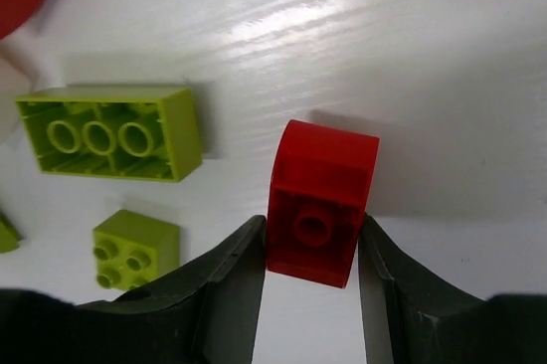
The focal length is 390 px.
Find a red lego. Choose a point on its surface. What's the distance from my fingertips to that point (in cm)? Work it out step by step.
Where the fingertips would meet: at (311, 225), depth ≈ 14.9 cm
Red lego: at (323, 165), depth ≈ 12.6 cm
Forward = object depth − fingertip depth = 12.6 − 14.9 = -2.3 cm
Right of the fingertips ≈ 0.5 cm
Down from the fingertips ≈ -2.2 cm
Distance = √(forward² + right² + down²) = √((-2.3)² + 0.5² + (-2.2)²) = 3.2 cm
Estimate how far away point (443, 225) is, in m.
0.150
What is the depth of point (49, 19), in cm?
15.2
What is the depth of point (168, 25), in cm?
14.2
